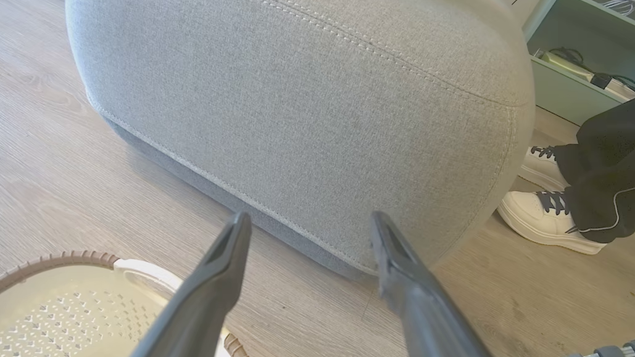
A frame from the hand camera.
What is the depth value of pixel (x=156, y=352), in cm? Roughly is fine. Leave out the unit.
6
Need the farther of pixel (x=522, y=80) and pixel (x=548, y=208) from the camera.
pixel (x=548, y=208)
Looking at this photo, what's the depth of pixel (x=422, y=43), in cm? Roughly is fine. Leave out the unit.
24
If I'm looking through this camera, how far away is pixel (x=7, y=232), in cm? Roughly is fine. Leave out the unit.
38
Estimate the camera's range to pixel (x=170, y=166). Answer in cm. Roughly is fine. Leave out the unit.
44
For this image, is pixel (x=372, y=287) less than 90 cm away from the camera?
Yes
I'm wondering how far pixel (x=170, y=166) is from pixel (x=372, y=287). Answer in cm. Roughly is fine. Leave out the unit.
36
